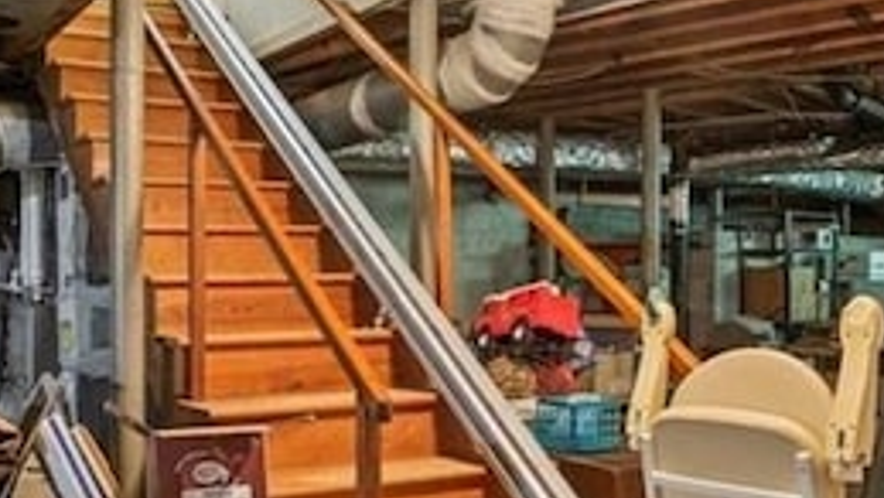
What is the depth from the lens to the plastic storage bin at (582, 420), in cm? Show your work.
Opposite edges: (529, 423), (622, 423)
Real size parallel to the image plane ~ 27.4 cm
Size in the image = 622 - 529 = 93 px
Focal length ~ 1080 px
Depth = focal length * real size / size in the image = 1080 * 27.4 / 93 = 318.2 cm
